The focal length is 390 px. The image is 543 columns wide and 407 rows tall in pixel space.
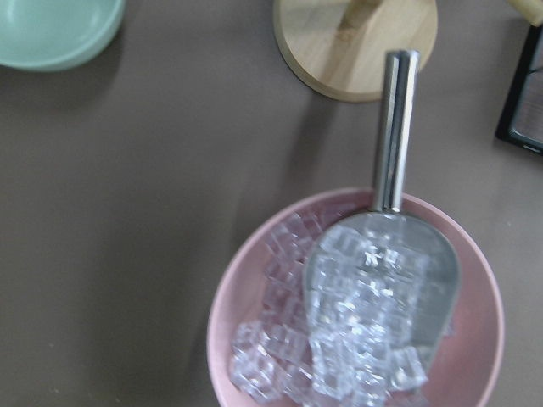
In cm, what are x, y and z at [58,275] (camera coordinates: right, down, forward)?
(-18.0, 6.2, 33.1)

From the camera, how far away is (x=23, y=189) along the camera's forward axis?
329 millimetres

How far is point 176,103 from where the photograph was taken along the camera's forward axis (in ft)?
1.128

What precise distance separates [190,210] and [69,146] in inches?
4.53

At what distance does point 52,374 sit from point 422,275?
1.016ft

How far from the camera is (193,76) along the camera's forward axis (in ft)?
1.134

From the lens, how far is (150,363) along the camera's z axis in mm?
338

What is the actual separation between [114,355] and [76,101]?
0.220 metres

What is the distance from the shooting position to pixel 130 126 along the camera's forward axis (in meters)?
0.339

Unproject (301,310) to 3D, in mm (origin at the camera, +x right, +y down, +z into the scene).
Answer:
(23, 85, 308)

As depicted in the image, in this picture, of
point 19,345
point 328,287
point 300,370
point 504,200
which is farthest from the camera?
point 504,200

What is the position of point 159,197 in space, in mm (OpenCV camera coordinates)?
(-98, -4, 341)

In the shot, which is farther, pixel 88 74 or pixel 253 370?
pixel 88 74

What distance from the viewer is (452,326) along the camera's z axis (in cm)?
31.1

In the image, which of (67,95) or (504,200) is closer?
(67,95)

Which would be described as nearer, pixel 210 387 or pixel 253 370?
pixel 253 370

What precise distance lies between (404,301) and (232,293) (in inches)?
4.76

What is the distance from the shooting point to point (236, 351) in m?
0.289

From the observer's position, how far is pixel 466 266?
28.5 centimetres

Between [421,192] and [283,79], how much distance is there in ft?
0.541

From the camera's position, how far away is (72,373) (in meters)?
0.331

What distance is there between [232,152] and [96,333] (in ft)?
0.639

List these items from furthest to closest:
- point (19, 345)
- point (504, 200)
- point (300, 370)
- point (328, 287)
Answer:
point (504, 200), point (19, 345), point (300, 370), point (328, 287)
